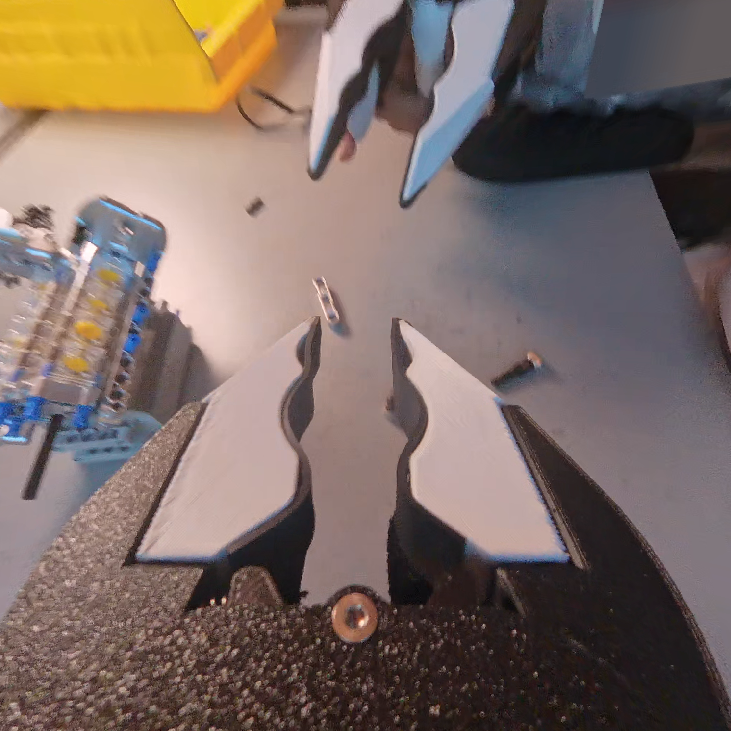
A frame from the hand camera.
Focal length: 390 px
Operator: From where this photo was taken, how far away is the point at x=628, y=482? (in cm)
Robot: I'd estimate 18.3 cm.
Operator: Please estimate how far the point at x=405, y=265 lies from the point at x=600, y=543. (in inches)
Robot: 8.9 in
